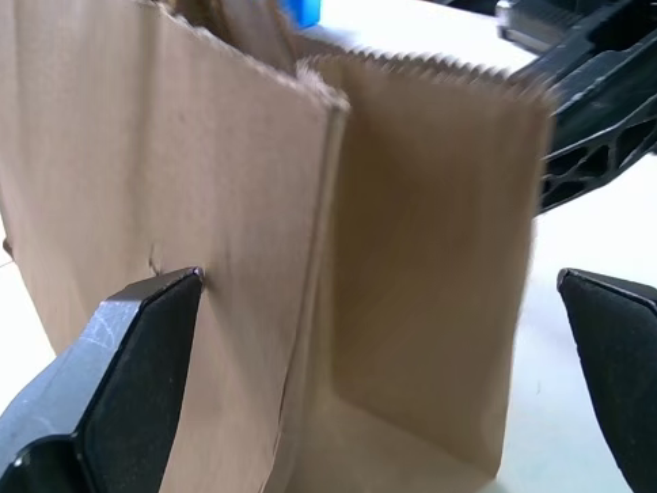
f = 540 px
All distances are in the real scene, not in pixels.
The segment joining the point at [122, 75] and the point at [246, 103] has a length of 1.8 in.
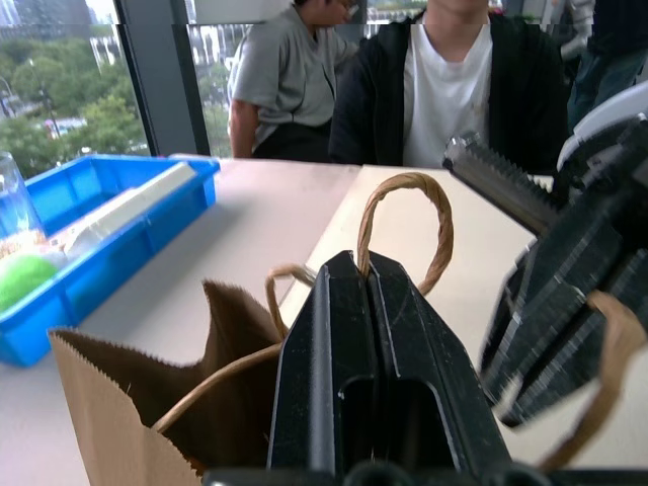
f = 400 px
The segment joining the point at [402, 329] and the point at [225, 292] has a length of 4.2 in.
